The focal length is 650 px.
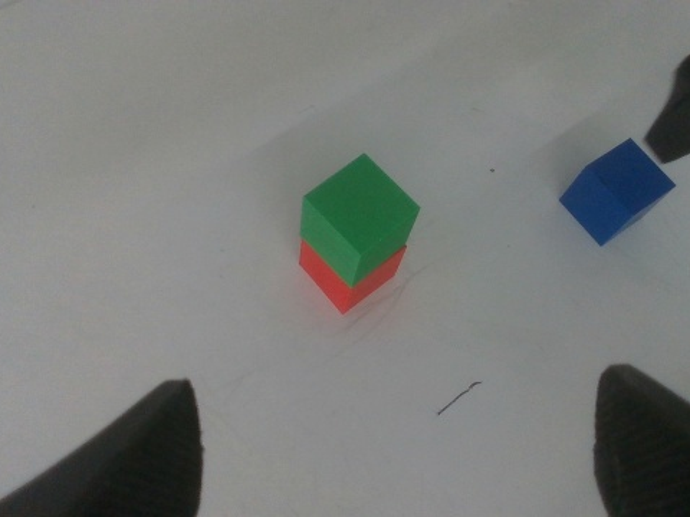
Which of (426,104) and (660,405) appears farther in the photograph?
(426,104)

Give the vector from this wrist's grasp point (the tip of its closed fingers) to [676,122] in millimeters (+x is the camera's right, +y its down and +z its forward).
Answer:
(176, -108, 241)

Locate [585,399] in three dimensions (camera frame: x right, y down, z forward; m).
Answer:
(0.167, 0.098, 0.444)

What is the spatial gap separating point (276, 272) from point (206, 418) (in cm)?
11.4

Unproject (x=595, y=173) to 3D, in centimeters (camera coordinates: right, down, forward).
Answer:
(18.3, -6.2, 46.7)

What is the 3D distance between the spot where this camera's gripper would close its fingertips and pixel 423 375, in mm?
330

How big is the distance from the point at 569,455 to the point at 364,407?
5.49 inches

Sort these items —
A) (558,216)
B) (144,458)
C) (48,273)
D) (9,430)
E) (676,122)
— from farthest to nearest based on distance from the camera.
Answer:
1. (558,216)
2. (48,273)
3. (9,430)
4. (676,122)
5. (144,458)

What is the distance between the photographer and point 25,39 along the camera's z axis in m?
0.549

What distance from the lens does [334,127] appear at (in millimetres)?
555

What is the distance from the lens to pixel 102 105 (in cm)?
53.4

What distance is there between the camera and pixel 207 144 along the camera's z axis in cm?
52.9

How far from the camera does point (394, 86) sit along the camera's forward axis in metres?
0.586

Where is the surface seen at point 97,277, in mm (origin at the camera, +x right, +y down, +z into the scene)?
(-169, 13, 458)

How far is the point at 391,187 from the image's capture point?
383 millimetres

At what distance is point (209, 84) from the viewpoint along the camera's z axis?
0.562 metres

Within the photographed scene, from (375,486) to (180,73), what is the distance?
373 mm

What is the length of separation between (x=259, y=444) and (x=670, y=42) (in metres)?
0.544

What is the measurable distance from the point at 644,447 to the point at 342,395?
34.3cm

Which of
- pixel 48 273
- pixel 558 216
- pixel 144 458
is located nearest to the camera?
pixel 144 458

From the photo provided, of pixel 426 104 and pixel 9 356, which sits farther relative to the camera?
pixel 426 104

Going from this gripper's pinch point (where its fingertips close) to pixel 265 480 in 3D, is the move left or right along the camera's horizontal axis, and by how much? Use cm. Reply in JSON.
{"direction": "left", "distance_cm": 5.9}

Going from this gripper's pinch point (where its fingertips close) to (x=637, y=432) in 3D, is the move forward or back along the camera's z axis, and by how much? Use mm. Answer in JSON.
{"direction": "back", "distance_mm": 19}

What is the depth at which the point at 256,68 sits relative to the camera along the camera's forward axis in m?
0.579

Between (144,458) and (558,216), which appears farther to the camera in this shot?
(558,216)

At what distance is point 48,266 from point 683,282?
46.7 centimetres

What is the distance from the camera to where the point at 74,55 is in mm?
555
